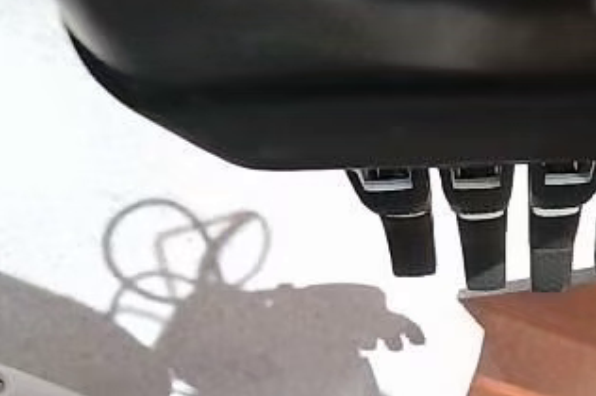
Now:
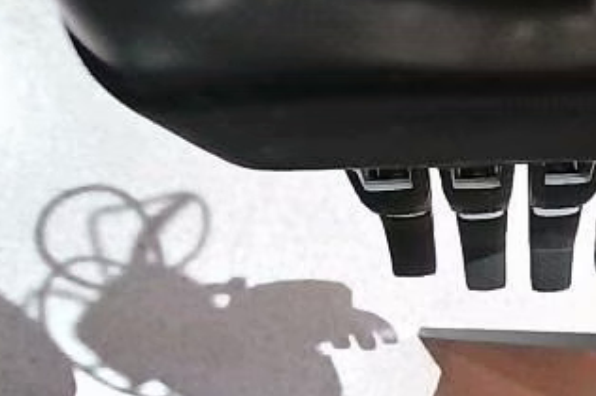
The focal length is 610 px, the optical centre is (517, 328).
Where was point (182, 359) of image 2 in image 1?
[240, 342]
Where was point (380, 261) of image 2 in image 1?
hidden
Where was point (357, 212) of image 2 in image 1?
hidden
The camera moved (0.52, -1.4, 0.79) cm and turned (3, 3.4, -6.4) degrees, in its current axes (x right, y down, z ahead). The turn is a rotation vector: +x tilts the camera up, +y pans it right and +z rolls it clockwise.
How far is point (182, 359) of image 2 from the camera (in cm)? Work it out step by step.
In image 1: (240, 342)
Lens distortion: small
Corrected for the turn = (240, 342) rotated by (-3, -3.4, 6.4) degrees = (193, 341)
Shift in y = 341 − 359 = -18 px
Pixels from centre = 341 − 328 = 13 px
Depth = (focal length × move down − pixels from centre × move ahead) / shift = (610 × (-1.4) − 13 × 0.79) / (-18) = (-854 − 10.27) / (-18) = -864.27 / (-18) = 48.0 cm
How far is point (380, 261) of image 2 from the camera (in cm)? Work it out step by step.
In image 1: hidden, so can't triangulate
Depth by eye ≈ 57.7 cm
